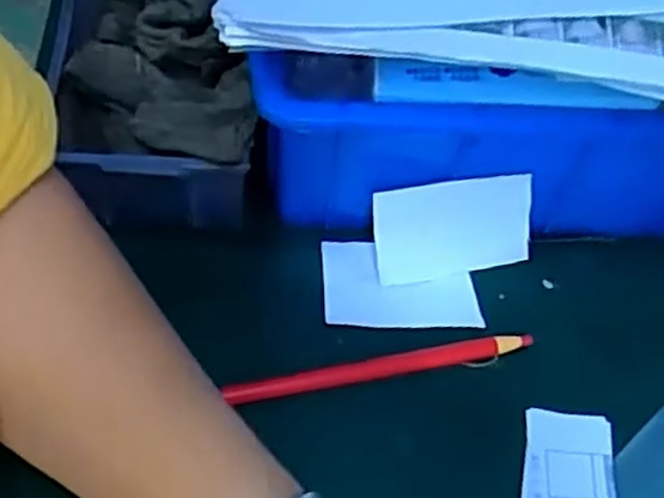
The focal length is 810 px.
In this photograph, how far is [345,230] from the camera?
1.315ft

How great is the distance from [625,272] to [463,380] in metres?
0.107

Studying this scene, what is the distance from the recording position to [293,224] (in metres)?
0.400

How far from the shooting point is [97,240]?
28.8 centimetres

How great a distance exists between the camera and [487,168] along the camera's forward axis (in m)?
0.377

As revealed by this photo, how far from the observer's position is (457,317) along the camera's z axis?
38.1 centimetres

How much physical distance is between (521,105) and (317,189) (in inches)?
3.80

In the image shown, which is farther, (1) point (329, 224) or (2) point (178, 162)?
(1) point (329, 224)

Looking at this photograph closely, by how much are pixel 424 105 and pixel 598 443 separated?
0.532ft

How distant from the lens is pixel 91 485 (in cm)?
26.2

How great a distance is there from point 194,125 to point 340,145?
6.7 cm

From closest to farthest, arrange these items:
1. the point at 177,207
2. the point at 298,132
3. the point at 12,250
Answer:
the point at 12,250
the point at 298,132
the point at 177,207

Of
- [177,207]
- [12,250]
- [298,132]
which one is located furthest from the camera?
[177,207]

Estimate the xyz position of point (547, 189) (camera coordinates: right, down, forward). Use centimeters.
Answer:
(10.1, -2.7, 39.2)

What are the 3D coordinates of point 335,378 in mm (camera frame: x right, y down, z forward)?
(1, 58, 352)

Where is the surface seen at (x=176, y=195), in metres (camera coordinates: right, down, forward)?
(-0.071, -0.024, 0.369)

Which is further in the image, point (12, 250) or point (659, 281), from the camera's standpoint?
point (659, 281)

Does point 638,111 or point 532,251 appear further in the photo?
point 532,251

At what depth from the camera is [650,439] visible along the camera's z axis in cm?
35.2

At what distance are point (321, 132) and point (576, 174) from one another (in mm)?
123

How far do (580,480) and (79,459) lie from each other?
206mm

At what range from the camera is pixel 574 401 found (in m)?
0.361

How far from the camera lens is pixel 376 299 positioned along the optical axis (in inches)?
15.10
